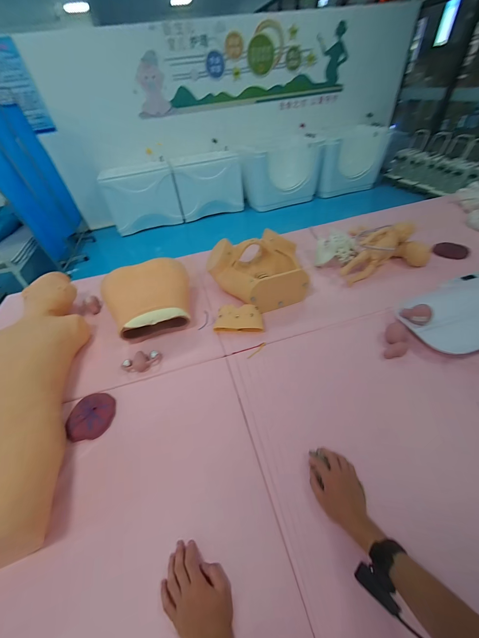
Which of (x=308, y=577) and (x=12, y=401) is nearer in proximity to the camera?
(x=308, y=577)

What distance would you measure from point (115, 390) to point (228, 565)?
0.561 metres

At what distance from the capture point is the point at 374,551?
1.467ft

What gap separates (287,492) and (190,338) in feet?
1.930

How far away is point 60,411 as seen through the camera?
0.731m

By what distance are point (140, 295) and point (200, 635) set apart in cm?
88.7

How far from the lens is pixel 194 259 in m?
1.246

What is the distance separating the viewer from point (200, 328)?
0.972 m

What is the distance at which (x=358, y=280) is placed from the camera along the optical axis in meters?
1.099

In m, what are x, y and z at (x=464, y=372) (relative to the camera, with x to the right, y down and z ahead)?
(0.640, 0.154, 0.708)

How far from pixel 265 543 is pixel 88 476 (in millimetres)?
472

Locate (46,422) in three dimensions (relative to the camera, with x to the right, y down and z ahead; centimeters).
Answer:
(-51.7, 27.6, 66.4)

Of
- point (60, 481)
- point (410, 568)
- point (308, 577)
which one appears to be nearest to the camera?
point (410, 568)

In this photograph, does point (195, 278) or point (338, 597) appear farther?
point (195, 278)

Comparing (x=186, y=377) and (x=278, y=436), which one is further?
(x=186, y=377)

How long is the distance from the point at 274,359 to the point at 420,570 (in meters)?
0.549

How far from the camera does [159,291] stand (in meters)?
0.970

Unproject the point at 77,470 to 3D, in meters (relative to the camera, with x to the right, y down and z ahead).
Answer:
(-0.426, 0.398, 0.652)

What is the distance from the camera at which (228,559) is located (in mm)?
531

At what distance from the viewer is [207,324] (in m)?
0.985

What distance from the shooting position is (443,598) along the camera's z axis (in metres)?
0.370

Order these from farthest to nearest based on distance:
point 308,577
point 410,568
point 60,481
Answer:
point 60,481 > point 308,577 > point 410,568

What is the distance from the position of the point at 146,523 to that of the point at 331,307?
1042 millimetres
